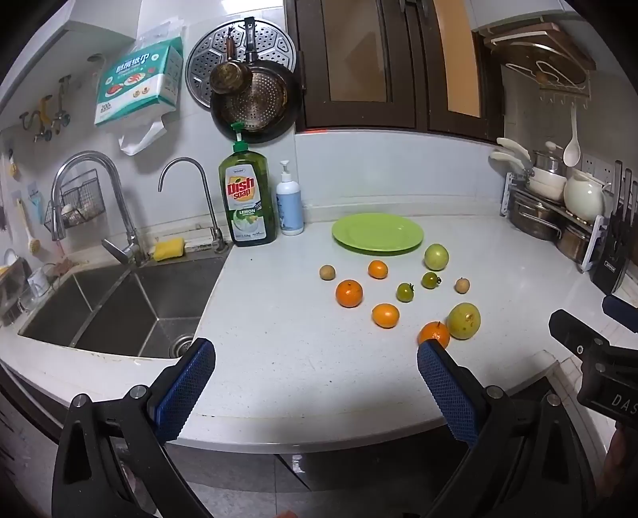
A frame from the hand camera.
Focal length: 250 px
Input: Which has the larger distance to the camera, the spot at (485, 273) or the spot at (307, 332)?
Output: The spot at (485, 273).
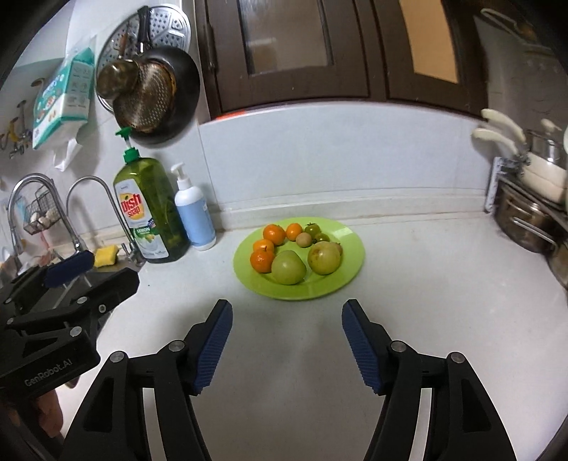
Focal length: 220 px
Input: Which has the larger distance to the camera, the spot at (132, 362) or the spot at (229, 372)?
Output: The spot at (229, 372).
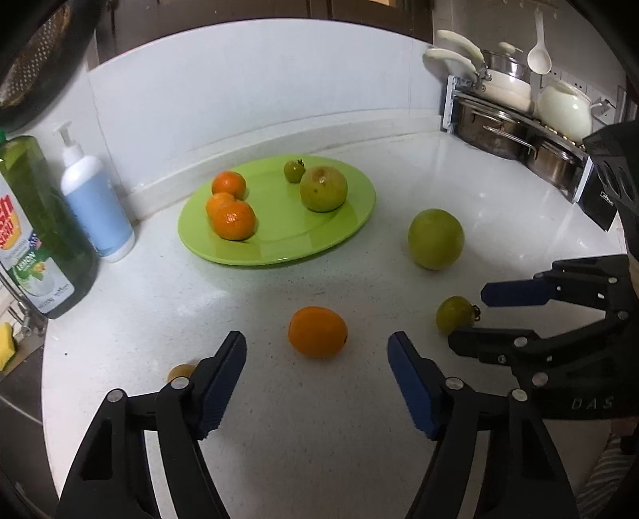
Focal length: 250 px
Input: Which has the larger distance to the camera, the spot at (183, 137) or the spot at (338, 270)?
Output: The spot at (183, 137).
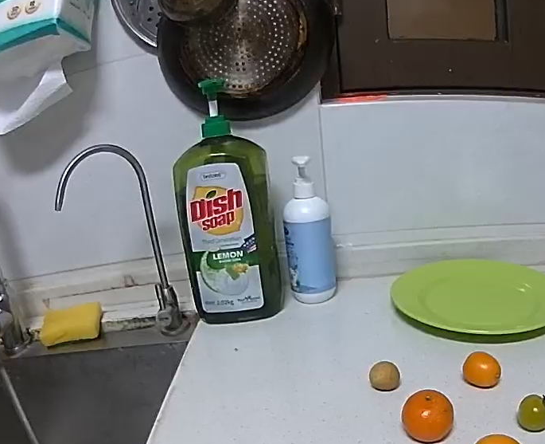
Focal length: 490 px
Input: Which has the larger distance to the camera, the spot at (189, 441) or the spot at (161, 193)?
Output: The spot at (161, 193).
